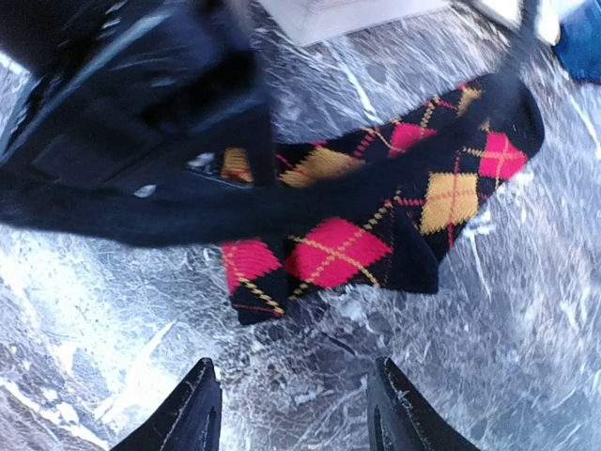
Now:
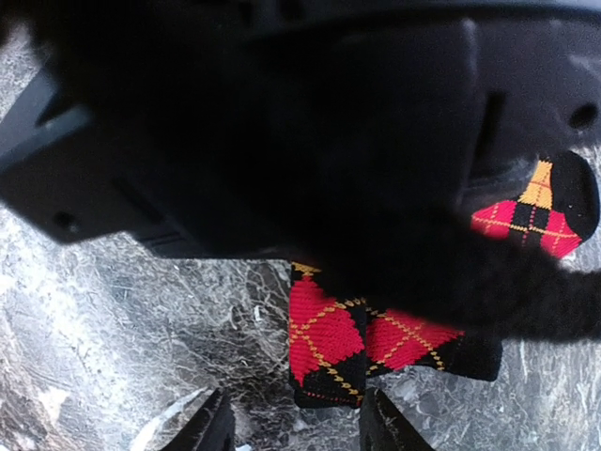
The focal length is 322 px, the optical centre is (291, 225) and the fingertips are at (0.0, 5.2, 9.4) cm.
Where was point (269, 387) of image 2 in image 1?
[224, 314]
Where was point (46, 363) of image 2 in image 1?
[58, 323]
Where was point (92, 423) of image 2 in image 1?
[96, 365]
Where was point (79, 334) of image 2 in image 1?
[79, 295]
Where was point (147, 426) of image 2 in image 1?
[136, 359]
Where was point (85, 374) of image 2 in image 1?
[87, 325]
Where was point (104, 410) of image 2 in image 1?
[104, 352]
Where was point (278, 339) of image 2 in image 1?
[224, 273]
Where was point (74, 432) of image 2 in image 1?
[84, 376]
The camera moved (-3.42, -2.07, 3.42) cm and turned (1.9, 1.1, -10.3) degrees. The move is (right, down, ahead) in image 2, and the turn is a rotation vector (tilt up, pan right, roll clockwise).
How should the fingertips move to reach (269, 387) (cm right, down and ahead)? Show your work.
In image 1: (224, 314)
Lens distortion: too large to triangulate
Depth by eye: about 11.1 cm
Right of the camera: about -0.9 cm
Down from the camera: about 6.1 cm
Offset = (right, down, depth) - fingertips = (-0.9, 6.1, 11.1) - (0.0, 5.2, 9.4) = (-0.9, 0.9, 1.7) cm
Would the fingertips close on that exact spot? maybe
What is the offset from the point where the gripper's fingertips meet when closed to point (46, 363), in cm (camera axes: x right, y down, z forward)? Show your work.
In image 1: (58, 323)
Lens distortion: too large to triangulate
Depth by eye: about 8.9 cm
Right of the camera: about -9.3 cm
Down from the camera: about 5.2 cm
Offset = (right, down, depth) - fingertips = (-9.3, 5.2, 8.9) - (0.0, 5.2, 9.4) = (-9.3, 0.0, -0.5) cm
Would the fingertips close on that exact spot? no
